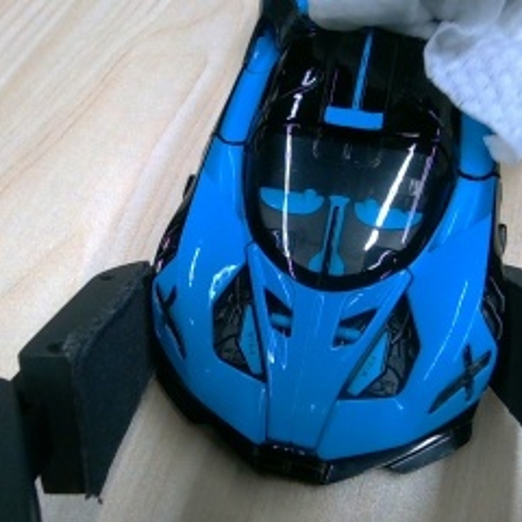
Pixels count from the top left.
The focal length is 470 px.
The real-world width of the blue toy car is close to 2.3 in.
The blue toy car appears at a camera distance of 3.5 in.
In the real world, the longest dimension of the blue toy car is about 3.4 in.
